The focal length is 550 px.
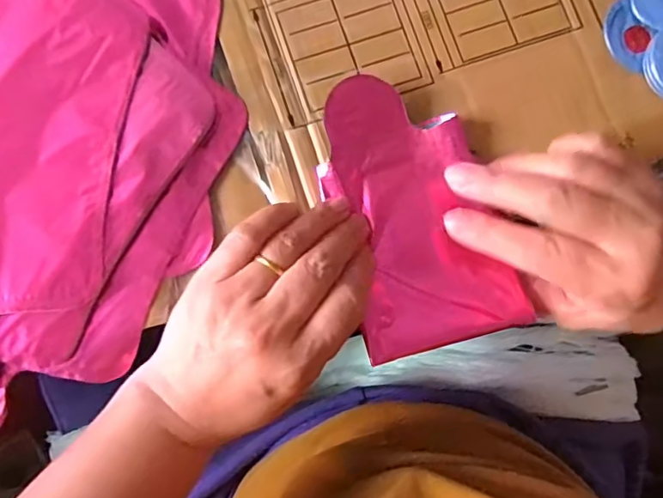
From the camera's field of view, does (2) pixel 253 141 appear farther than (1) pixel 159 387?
Yes

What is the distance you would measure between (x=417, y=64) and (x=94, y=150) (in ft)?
0.586

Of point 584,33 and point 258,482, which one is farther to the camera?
point 258,482

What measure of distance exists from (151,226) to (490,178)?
0.564ft

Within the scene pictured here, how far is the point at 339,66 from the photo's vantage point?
302 mm

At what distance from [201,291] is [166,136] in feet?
0.301

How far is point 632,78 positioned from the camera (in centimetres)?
29.7

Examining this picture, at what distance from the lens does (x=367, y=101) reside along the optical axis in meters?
0.282

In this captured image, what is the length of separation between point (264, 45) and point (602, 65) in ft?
0.610

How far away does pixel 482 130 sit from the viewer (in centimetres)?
29.7

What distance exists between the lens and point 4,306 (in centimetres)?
26.9

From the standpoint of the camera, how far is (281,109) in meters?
0.299

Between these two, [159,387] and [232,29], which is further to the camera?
[232,29]

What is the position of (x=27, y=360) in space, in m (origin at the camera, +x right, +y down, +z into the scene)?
(-0.150, 0.055, 0.269)

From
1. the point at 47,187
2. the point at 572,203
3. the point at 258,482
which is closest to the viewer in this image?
the point at 572,203

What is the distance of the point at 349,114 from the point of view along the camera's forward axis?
28.2 centimetres

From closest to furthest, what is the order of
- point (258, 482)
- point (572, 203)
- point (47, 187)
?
point (572, 203)
point (47, 187)
point (258, 482)

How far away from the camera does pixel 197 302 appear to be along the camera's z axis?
0.813 ft

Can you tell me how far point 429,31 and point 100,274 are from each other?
220 mm

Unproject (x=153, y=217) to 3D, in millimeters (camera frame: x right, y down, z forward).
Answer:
(-93, -16, 285)

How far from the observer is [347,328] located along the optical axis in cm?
24.3

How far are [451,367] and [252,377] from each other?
0.913ft

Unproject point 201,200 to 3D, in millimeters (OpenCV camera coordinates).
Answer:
(-70, -26, 292)
